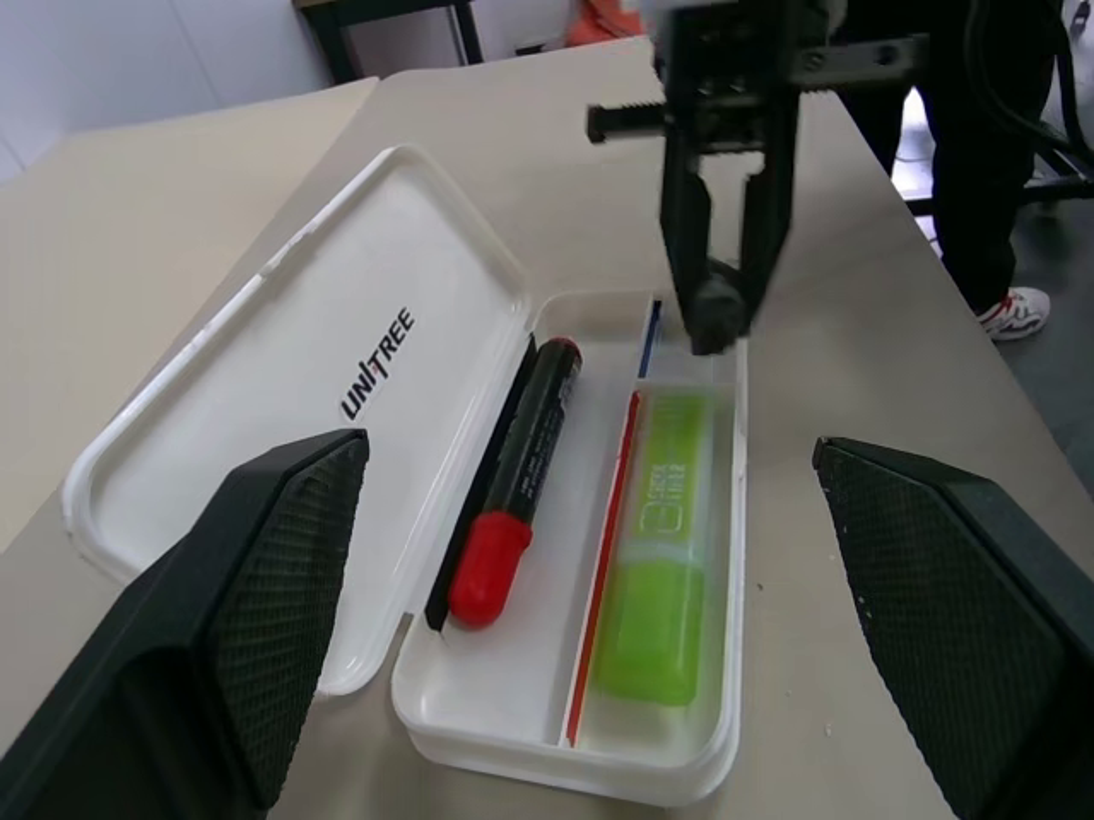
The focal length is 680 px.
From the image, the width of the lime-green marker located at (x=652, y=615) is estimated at 2.5 centimetres.
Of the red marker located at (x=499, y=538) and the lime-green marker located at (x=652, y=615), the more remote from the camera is the red marker.
